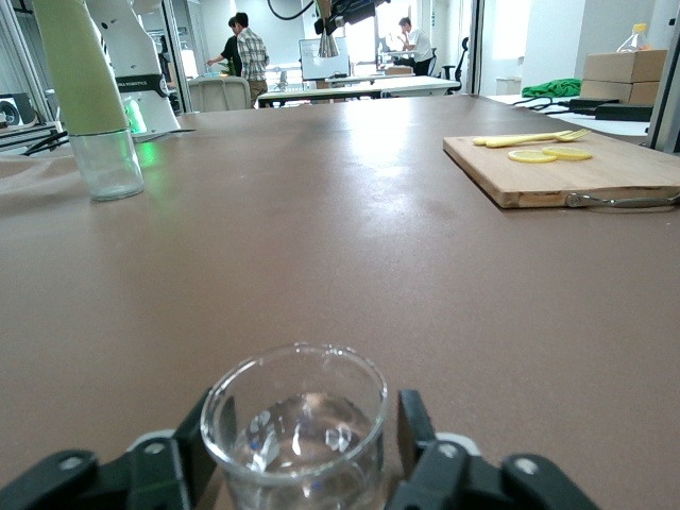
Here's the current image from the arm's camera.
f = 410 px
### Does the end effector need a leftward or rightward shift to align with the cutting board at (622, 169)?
right

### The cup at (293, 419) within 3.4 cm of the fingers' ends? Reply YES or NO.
YES

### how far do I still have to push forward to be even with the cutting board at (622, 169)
29 cm

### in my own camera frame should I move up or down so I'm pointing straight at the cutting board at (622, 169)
up

